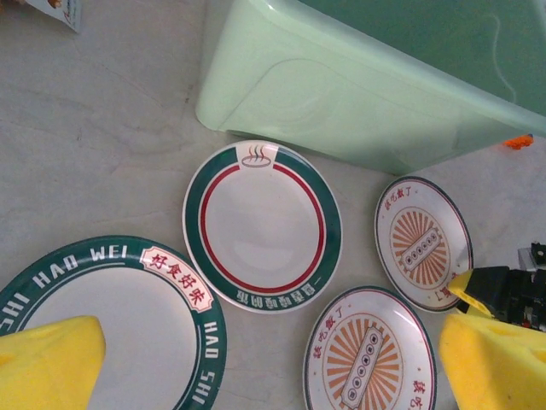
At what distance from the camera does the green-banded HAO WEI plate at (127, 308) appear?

28.3 cm.

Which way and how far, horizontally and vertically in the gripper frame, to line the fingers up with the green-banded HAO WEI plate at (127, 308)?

The alignment correction needed for the green-banded HAO WEI plate at (127, 308) in the gripper's frame is 12.0 cm left and 13.0 cm down.

